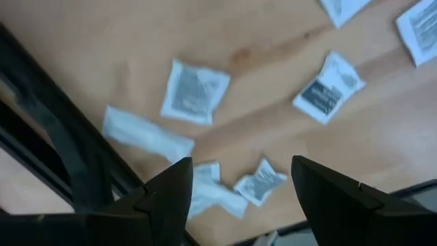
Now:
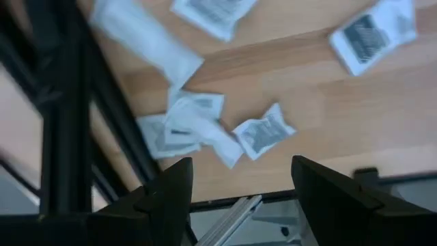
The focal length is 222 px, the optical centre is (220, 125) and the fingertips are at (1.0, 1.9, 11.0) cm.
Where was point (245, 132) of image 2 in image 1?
[245, 186]
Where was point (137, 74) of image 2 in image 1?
[146, 162]
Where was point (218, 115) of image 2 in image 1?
[218, 178]
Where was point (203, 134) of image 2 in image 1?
[210, 196]
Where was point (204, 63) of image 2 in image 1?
[195, 143]
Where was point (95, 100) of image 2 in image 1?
[115, 190]
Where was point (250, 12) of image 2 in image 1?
[222, 100]
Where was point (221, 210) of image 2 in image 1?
out of view
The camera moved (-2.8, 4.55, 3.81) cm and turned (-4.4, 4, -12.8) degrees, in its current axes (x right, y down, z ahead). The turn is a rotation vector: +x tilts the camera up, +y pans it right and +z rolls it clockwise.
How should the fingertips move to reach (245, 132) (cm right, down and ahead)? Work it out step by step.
Same point in image 1: (245, 186)
Lens distortion: small
Corrected for the turn = (245, 186) rotated by (4.4, -4, 12.8) degrees = (217, 170)
Parallax in y = 170 - 132 = 38 px
Pixels from centre = 170 - 125 = 45 px
Depth = (focal length × move down - pixels from centre × move ahead) / parallax = (222 × 4.55 - 45 × 3.81) / 38 = (1010.1 - 171.45) / 38 = 838.65 / 38 = 22.1 cm
Right of the camera = (x - centre x) × depth / focal length = (245 - 220) × 22.1 / 222 = 2.5 cm
Down from the camera = (y - centre y) × depth / focal length = (132 - 125) × 22.1 / 222 = 0.7 cm
Offset = (right, down, depth) - fingertips = (2.5, 0.7, 22.1) - (1.0, 1.9, 11.0) = (1.5, -1.2, 11.1) cm
Is that point where the fingertips would close? no
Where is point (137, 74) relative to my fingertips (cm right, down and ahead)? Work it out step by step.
Same point in image 1: (146, 162)
Lens distortion: small
Corrected for the turn = (146, 162) rotated by (4.4, -4, 12.8) degrees = (124, 126)
Parallax in y = 126 - 74 = 52 px
Pixels from centre = 126 - 125 = 1 px
Depth = (focal length × move down - pixels from centre × move ahead) / parallax = (222 × 4.55 - 1 × 3.81) / 52 = (1010.1 - 3.81) / 52 = 1006.29 / 52 = 19.4 cm
Right of the camera = (x - centre x) × depth / focal length = (137 - 220) × 19.4 / 222 = -7.3 cm
Down from the camera = (y - centre y) × depth / focal length = (74 - 125) × 19.4 / 222 = -4.5 cm
Offset = (right, down, depth) - fingertips = (-7.3, -4.5, 19.4) - (1.0, 1.9, 11.0) = (-8.3, -6.4, 8.4) cm
Is that point where the fingertips would close? no
